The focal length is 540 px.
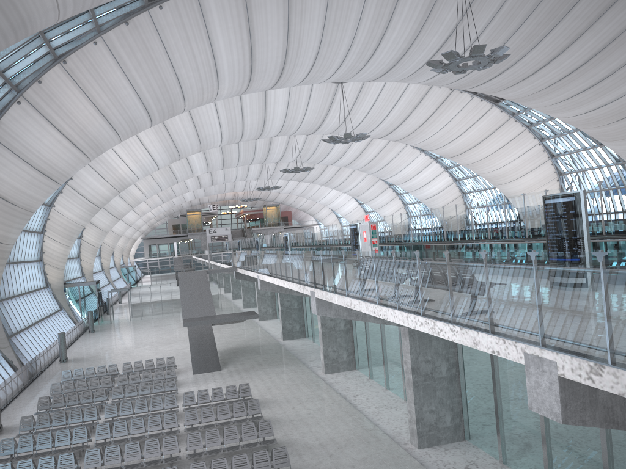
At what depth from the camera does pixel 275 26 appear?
2785cm

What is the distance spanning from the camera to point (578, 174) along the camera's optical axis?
2060 inches

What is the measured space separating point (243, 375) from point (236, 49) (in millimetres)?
16727

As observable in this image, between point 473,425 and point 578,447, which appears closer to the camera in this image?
point 578,447

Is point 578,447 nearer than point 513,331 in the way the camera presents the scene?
No

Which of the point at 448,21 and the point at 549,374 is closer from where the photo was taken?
the point at 549,374

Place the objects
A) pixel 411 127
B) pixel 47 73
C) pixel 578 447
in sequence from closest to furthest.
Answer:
pixel 578 447, pixel 47 73, pixel 411 127

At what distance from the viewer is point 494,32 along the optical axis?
31.9 m

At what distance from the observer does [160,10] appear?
80.3 feet

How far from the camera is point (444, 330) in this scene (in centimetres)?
809

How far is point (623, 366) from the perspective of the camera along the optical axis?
484 centimetres

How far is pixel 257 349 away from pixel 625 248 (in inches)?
980

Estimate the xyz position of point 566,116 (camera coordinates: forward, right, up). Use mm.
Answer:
(41187, 19251, 8987)

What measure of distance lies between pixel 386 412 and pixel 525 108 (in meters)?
37.9

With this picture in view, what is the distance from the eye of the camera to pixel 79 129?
27.5 metres

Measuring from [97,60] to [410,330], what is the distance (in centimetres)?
1899

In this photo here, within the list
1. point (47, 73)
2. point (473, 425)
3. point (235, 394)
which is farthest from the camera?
point (47, 73)

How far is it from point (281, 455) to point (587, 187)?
10573mm

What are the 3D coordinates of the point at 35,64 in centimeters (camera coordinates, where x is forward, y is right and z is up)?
(2324, -1189, 730)

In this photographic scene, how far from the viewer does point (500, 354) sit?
6708mm

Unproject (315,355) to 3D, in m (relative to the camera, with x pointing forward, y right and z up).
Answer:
(30.17, 0.12, -6.72)

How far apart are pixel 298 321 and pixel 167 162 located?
21.9 metres

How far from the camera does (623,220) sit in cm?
1243
